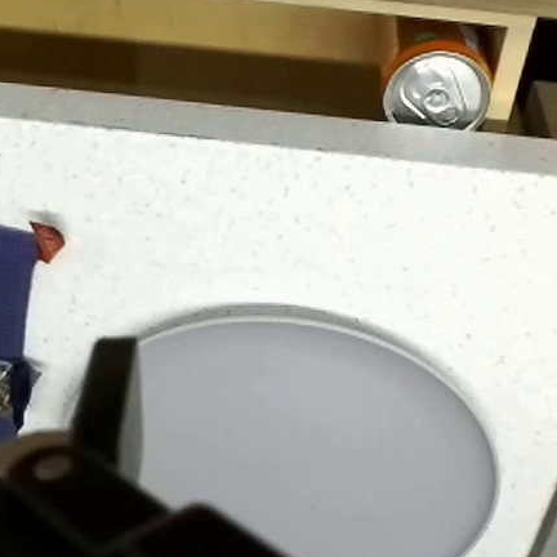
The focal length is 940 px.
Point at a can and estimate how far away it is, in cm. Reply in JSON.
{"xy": [440, 75], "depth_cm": 47.7}
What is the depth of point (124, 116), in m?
0.467
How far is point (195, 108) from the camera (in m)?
0.479
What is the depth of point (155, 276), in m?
0.507
